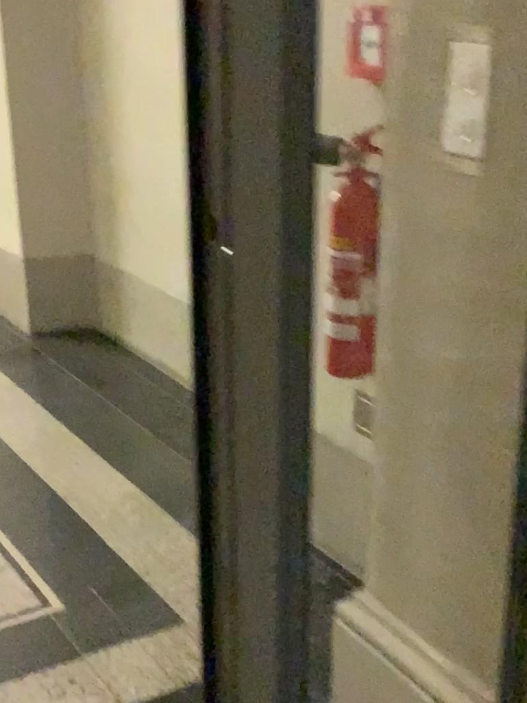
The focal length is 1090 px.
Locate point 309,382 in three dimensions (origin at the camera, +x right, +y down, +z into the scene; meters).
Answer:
(0.04, 0.03, 0.96)

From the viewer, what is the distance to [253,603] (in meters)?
1.14

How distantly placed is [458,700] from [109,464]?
166 centimetres

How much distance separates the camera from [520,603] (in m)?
1.59

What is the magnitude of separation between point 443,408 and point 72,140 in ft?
9.23

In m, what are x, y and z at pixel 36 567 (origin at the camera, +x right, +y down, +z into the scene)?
(-0.55, 0.52, 2.61)

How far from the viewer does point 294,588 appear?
1039 millimetres

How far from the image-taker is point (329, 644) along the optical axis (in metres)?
1.95

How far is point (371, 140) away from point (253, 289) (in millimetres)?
1254

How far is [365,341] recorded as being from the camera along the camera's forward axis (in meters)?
2.28

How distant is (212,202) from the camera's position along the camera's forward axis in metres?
1.11

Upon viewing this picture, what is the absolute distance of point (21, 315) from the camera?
14.7ft

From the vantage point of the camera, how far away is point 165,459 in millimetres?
3214

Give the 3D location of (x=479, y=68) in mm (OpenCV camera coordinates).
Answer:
(288, -376, 1478)

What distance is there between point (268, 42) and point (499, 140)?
619 millimetres

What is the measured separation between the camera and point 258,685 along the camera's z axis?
115cm
